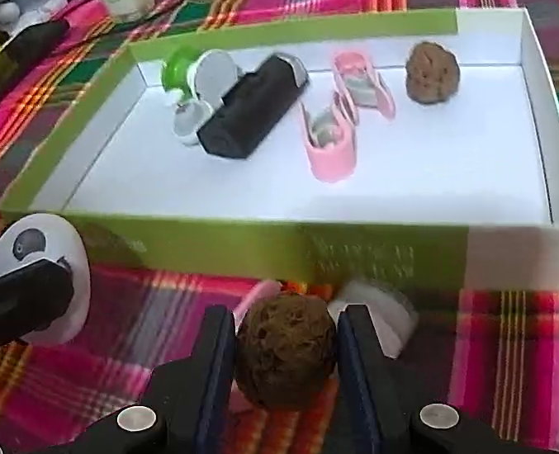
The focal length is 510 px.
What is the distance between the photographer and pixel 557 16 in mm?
269

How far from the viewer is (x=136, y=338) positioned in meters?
0.193

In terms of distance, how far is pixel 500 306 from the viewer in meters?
0.162

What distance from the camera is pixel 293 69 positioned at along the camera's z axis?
259mm

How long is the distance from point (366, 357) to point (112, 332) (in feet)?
0.437

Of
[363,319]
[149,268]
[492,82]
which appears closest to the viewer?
[363,319]

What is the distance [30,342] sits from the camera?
0.154 m

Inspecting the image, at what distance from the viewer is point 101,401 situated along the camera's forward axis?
178 mm

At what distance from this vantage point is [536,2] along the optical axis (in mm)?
284

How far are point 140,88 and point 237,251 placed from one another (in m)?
0.181

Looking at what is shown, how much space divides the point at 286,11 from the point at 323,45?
0.104 meters

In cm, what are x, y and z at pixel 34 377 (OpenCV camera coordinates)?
(-10.3, 6.5, 19.1)

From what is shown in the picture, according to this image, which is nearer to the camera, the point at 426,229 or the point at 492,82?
the point at 426,229

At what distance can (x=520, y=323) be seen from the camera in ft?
0.512

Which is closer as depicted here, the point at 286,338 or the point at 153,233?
the point at 286,338

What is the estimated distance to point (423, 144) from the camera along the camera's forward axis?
0.729 feet

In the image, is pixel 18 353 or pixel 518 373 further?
pixel 18 353

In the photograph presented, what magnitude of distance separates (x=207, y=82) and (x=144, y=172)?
5.9cm

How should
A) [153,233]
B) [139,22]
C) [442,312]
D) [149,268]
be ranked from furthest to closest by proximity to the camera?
[139,22], [149,268], [153,233], [442,312]

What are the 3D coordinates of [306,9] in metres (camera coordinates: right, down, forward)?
(0.020, -0.157, 0.344)

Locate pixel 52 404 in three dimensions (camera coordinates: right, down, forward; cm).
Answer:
(-9.0, 7.2, 18.0)

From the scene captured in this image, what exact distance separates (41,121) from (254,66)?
0.170m

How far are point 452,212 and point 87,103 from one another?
20.3 centimetres
